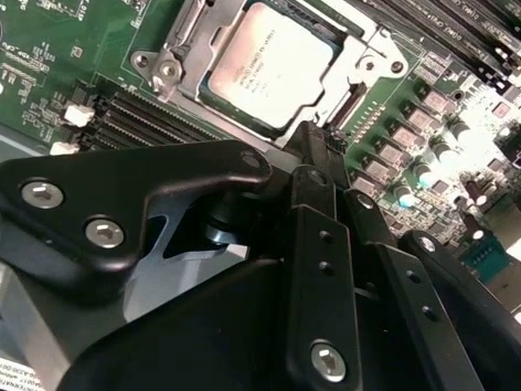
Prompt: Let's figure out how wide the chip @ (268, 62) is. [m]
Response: 0.043

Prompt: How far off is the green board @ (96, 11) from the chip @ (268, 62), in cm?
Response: 7.3

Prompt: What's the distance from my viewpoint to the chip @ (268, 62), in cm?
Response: 17.9

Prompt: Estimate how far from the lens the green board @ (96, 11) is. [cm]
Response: 17.6

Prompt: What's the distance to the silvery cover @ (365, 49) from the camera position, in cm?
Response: 17.8

